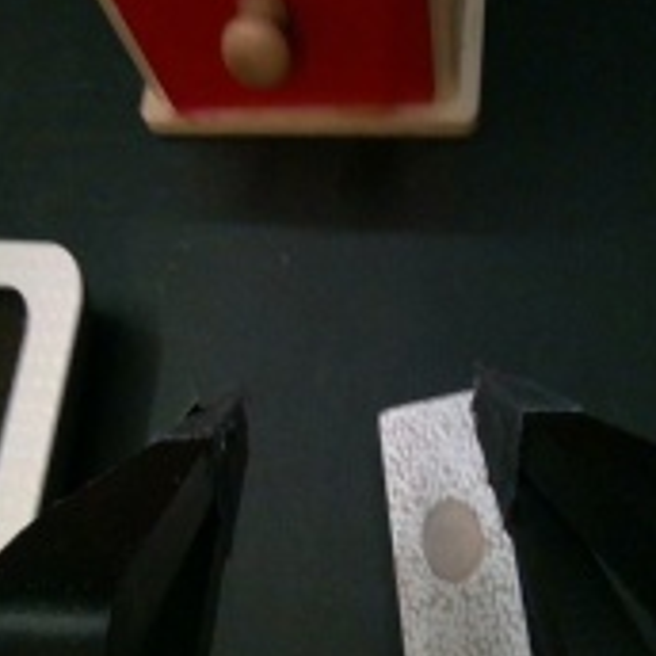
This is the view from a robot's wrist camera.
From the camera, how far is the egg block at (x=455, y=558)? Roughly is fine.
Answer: Around 18 cm.
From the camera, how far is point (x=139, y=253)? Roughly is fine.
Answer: Around 26 cm.
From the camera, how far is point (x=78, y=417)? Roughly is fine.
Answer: Around 24 cm.
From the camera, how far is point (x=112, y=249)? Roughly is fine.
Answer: Around 27 cm.
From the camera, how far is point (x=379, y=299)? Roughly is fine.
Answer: Around 23 cm.
